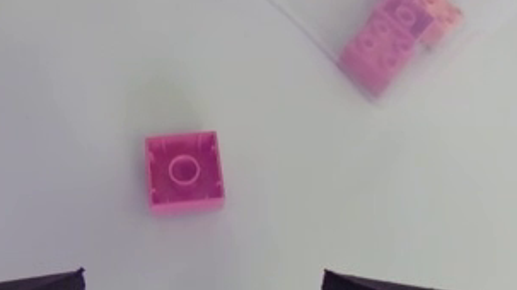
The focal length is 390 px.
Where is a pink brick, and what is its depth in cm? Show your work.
Location: (180, 156)
Opposite edges: (147, 177), (220, 169)
Apparent size = sqrt((220 - 147)^2 + (177 - 169)^2) = 73 px
Actual size: about 3.3 cm
Depth = focal length * actual size / apparent size = 390 * 3.3 / 73 = 17.6 cm
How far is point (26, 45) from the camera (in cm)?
20.9
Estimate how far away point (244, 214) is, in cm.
18.4
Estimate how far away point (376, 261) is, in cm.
17.8
